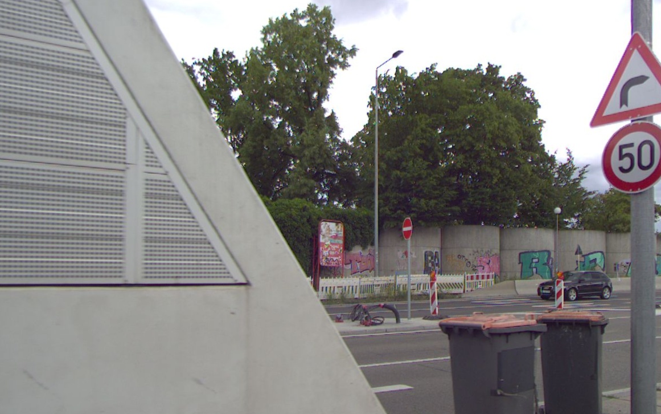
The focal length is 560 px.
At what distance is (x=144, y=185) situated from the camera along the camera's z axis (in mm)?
2612

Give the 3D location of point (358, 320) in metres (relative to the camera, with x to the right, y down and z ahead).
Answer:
(0.72, 2.85, 14.36)

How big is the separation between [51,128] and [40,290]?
67 cm

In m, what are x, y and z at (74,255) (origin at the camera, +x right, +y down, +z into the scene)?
(-1.12, 0.21, 2.44)

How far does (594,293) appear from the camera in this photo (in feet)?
95.1

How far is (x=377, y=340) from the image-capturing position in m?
11.3

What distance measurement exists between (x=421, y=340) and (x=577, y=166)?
38.5 meters

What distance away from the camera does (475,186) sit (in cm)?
3659

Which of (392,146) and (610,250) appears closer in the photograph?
(392,146)

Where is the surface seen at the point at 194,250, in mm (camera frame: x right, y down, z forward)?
(-661, 205, 2714)

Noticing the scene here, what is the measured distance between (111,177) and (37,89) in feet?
1.49

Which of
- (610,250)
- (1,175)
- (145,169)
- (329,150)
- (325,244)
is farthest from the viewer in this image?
(610,250)

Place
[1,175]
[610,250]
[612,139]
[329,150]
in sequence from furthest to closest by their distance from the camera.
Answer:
[610,250] → [329,150] → [612,139] → [1,175]

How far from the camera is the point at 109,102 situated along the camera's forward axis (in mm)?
2580

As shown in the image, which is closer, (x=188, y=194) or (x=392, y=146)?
(x=188, y=194)

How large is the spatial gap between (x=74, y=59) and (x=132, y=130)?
366 mm

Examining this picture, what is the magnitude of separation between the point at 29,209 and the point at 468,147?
35.5m

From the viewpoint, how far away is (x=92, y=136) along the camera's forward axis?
2514 millimetres

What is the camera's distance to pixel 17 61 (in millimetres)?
2417

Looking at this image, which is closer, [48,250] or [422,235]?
[48,250]

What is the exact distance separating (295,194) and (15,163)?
103 ft

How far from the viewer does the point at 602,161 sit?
5088mm

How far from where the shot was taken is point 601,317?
54.4 feet
